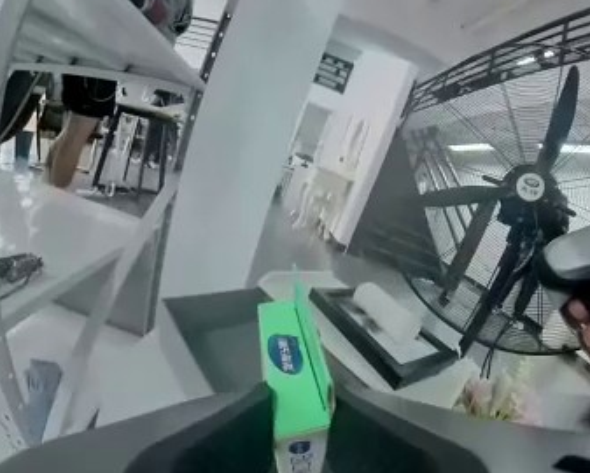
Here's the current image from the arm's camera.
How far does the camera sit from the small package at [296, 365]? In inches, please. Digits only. 4.0
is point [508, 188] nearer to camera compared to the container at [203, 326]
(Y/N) N
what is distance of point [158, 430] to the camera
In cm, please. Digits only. 6.2
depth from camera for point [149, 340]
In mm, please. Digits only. 254
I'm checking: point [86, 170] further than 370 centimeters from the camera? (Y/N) N
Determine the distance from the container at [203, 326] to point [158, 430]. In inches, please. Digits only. 9.1
